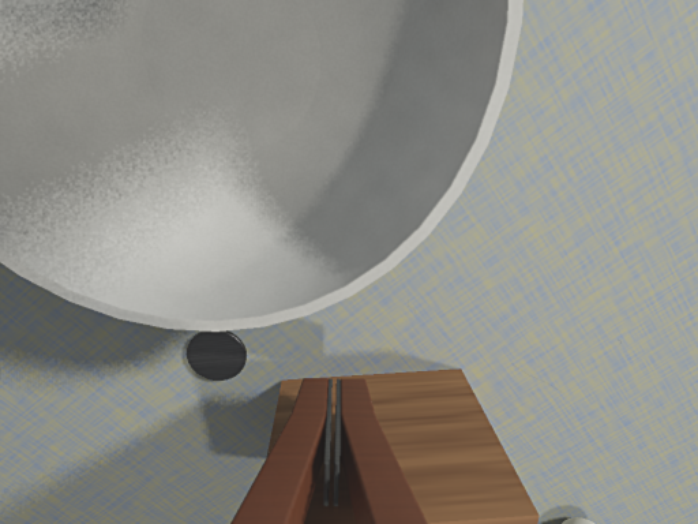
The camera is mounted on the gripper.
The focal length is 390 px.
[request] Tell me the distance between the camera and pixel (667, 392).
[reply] about 17.4 centimeters
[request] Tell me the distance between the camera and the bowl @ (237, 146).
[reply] about 12.8 centimeters
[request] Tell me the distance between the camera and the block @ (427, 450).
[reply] about 12.5 centimeters
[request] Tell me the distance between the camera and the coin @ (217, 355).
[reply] about 15.6 centimeters
